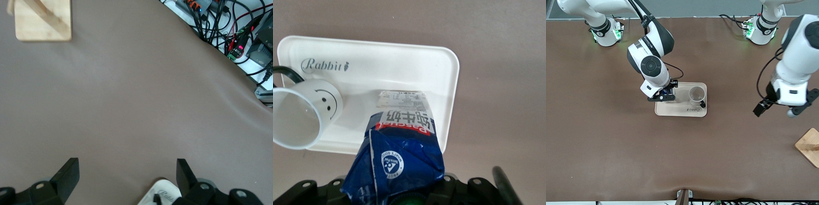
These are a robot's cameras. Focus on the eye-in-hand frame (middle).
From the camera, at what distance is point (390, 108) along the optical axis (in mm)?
176

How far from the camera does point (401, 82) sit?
0.29 m

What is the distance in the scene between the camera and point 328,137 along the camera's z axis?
0.34 m

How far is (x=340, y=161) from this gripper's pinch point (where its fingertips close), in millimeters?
247

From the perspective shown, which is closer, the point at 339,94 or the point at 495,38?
the point at 495,38

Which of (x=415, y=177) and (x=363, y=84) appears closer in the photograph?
(x=415, y=177)

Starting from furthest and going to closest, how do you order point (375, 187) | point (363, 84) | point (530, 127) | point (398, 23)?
point (530, 127), point (363, 84), point (398, 23), point (375, 187)

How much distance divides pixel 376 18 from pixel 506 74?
239 mm

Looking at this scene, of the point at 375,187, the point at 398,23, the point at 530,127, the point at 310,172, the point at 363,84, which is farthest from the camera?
the point at 310,172

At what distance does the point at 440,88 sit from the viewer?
29.3 cm

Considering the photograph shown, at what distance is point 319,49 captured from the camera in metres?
0.28

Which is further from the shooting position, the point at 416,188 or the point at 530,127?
the point at 530,127

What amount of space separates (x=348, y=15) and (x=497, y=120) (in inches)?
12.67

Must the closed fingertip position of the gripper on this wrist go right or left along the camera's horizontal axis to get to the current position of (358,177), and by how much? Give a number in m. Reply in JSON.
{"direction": "left", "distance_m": 0.021}

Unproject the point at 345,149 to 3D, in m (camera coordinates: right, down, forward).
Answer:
(-0.134, 0.096, 0.341)

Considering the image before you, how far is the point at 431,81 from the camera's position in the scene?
11.38 inches

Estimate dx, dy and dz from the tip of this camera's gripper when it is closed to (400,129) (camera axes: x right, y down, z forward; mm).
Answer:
(3, -39, -37)

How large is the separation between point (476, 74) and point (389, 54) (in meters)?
0.15

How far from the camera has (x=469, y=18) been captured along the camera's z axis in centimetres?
25.8

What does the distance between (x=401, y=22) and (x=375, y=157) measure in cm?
22.6

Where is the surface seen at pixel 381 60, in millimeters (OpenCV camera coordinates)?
(-49, -72, 280)

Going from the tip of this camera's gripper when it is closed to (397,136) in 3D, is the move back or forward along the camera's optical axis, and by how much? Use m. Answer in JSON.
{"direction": "back", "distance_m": 0.046}

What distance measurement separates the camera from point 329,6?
0.26 m

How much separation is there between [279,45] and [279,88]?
104 mm

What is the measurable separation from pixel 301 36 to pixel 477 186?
319 mm

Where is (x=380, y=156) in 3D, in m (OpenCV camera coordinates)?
(-0.020, 0.035, 0.108)

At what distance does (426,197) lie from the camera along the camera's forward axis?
0.300ft
